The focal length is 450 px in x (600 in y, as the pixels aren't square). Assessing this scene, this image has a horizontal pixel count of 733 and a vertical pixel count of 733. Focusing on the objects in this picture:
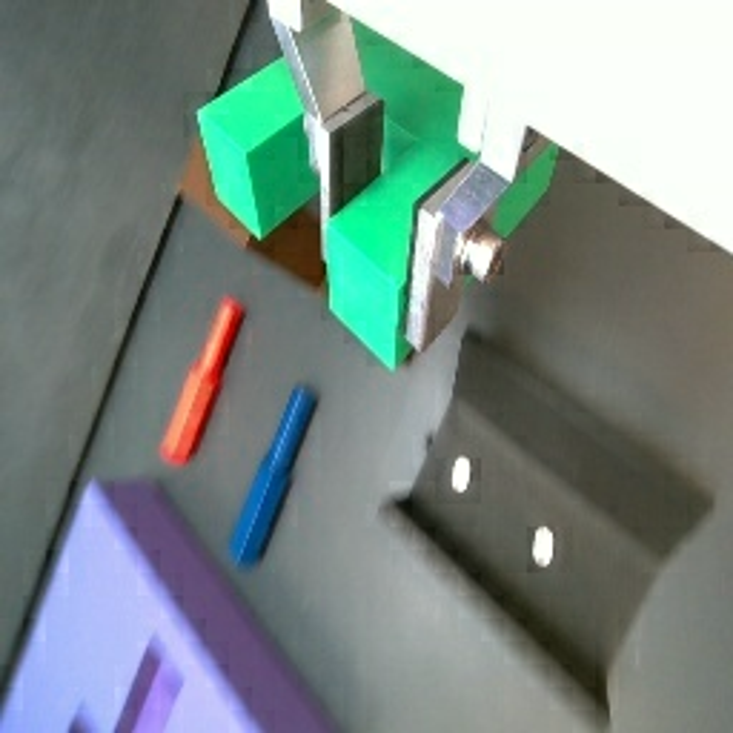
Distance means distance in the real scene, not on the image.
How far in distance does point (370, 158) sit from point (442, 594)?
0.646 feet

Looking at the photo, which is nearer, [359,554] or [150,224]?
[359,554]

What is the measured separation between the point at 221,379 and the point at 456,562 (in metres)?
0.210

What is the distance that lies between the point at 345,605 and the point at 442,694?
0.233ft

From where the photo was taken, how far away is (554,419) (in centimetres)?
22.0

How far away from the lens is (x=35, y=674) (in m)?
0.335

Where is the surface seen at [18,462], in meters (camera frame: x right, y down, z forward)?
(-0.301, 0.062, 0.394)

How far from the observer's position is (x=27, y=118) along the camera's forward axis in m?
0.333

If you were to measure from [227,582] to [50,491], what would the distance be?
205mm

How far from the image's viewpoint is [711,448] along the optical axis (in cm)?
21.6

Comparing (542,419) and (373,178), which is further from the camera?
(542,419)

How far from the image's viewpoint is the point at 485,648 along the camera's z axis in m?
0.252

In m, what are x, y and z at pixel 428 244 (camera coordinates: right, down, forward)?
(0.019, -0.025, 0.119)

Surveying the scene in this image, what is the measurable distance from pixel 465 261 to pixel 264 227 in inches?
3.89

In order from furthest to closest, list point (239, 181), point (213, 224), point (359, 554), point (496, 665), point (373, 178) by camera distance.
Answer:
point (213, 224)
point (359, 554)
point (496, 665)
point (239, 181)
point (373, 178)

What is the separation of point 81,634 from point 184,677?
0.101 meters

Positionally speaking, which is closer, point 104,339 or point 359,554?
point 359,554

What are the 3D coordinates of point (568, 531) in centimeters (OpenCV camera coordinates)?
(11.0, 6.4, 23.4)

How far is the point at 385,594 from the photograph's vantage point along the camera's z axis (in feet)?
0.918

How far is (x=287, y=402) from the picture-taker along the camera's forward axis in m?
0.305

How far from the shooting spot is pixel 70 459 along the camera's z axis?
40.8cm

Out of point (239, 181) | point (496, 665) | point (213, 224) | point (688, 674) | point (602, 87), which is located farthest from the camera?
point (213, 224)

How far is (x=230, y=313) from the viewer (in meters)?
0.334
